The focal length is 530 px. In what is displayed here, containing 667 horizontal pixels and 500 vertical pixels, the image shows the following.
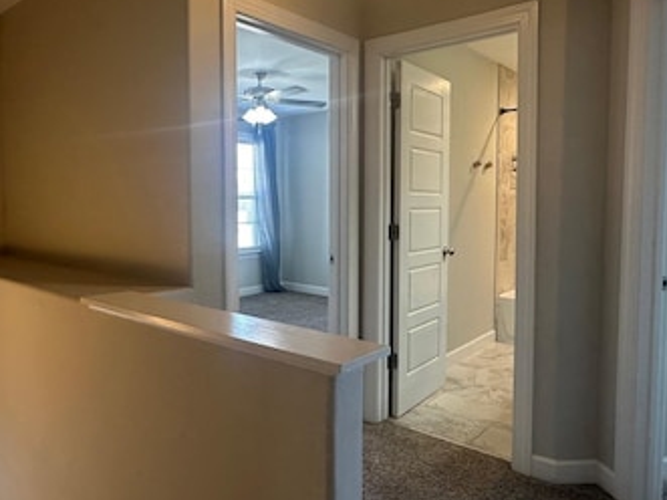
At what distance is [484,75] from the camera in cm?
448

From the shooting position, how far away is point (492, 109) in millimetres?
4681

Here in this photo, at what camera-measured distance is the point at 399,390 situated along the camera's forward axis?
3235 mm

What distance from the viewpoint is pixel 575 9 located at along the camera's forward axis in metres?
2.37

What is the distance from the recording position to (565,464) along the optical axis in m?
2.56

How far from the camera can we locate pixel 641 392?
235cm

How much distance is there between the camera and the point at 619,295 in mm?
2384

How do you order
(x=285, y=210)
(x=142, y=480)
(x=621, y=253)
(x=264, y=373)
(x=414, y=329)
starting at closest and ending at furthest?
(x=264, y=373)
(x=142, y=480)
(x=621, y=253)
(x=414, y=329)
(x=285, y=210)

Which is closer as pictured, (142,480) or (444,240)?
(142,480)

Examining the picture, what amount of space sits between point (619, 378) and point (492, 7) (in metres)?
1.75

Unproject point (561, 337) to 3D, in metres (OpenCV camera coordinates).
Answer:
(0.99, 0.38, 2.52)

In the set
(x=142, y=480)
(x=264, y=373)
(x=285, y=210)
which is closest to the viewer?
(x=264, y=373)

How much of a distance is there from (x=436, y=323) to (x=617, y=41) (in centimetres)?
195

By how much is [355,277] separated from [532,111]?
1226 millimetres

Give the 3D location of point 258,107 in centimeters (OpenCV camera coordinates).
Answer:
(-84, -154, 556)

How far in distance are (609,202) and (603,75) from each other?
55 centimetres

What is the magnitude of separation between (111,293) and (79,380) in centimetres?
30

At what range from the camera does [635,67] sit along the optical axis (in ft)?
7.34

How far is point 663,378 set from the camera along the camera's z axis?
7.74 ft

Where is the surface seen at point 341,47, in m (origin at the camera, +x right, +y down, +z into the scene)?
(0.02, -1.09, 2.80)

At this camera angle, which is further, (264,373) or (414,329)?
(414,329)

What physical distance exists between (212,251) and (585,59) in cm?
180
